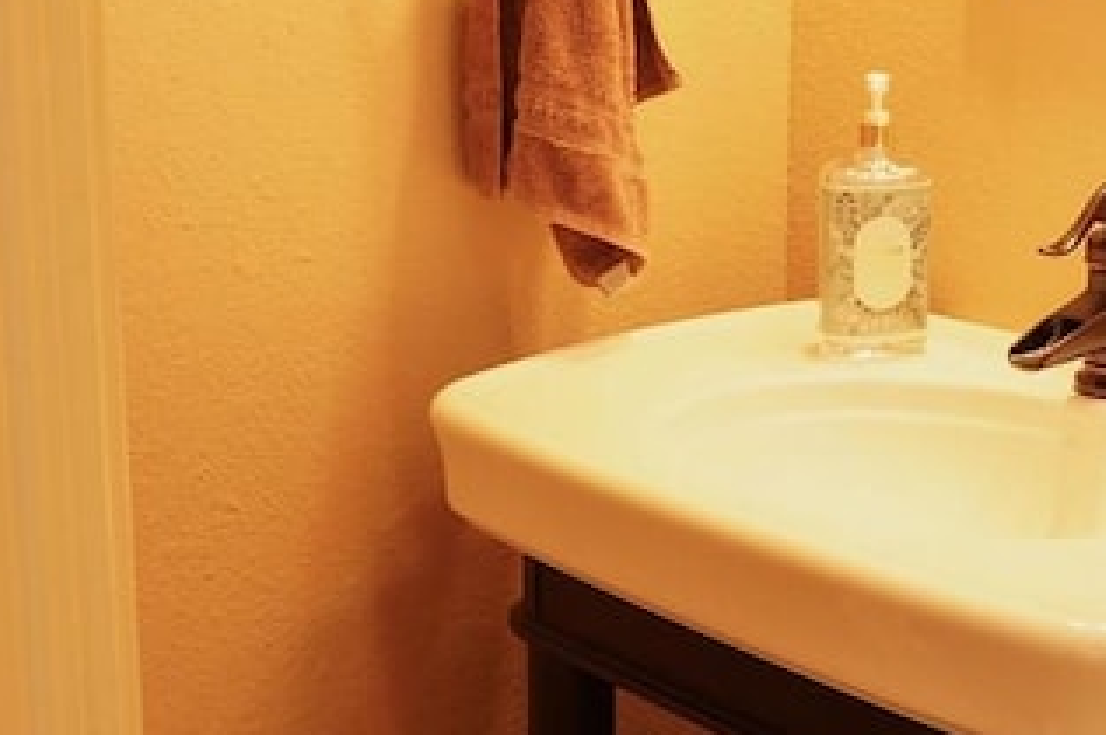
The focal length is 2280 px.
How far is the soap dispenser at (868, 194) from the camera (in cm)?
199.1
